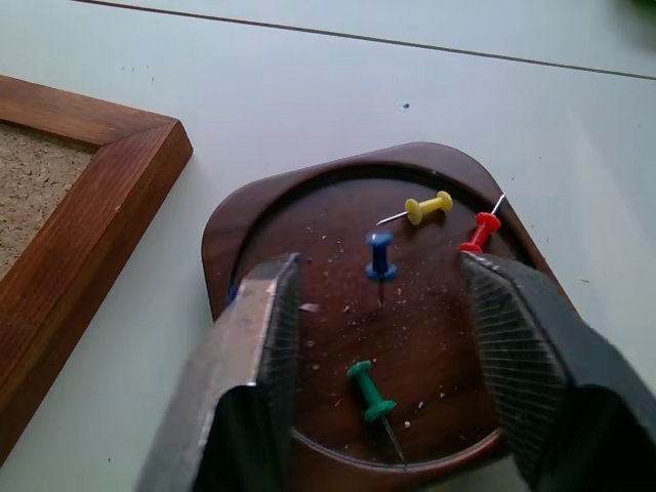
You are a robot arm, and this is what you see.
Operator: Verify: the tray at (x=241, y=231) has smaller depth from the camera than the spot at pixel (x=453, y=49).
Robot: Yep
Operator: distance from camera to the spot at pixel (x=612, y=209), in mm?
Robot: About 141 mm
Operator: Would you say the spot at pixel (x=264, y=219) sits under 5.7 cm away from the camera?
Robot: Nope
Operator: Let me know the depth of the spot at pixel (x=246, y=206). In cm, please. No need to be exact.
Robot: About 13 cm
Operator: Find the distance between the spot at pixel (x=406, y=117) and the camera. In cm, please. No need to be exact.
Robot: About 16 cm
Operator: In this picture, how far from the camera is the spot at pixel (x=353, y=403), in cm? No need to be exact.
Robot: About 10 cm
